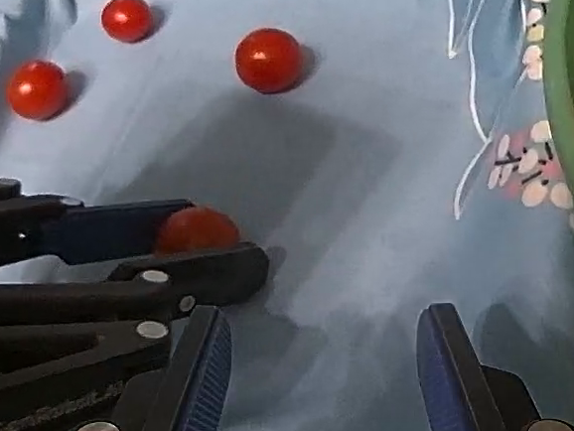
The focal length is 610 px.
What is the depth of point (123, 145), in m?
0.259
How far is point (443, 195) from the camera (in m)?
0.200
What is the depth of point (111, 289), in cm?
13.8
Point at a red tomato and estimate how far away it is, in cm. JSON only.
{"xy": [268, 59], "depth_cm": 24.2}
